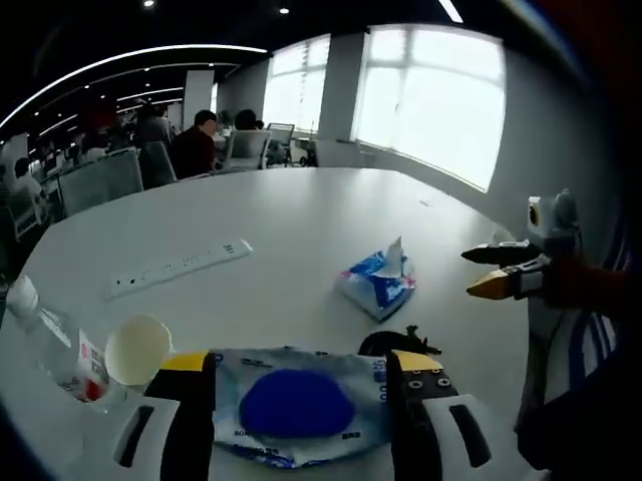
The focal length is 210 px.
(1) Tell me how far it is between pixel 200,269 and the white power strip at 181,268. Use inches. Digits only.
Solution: 1.7
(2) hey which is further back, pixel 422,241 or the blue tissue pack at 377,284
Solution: pixel 422,241
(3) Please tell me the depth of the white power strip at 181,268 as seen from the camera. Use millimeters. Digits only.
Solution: 341
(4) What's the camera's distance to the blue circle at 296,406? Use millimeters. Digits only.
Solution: 176
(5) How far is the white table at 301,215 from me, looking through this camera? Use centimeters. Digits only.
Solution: 53.7
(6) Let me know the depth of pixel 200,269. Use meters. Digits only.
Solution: 0.344
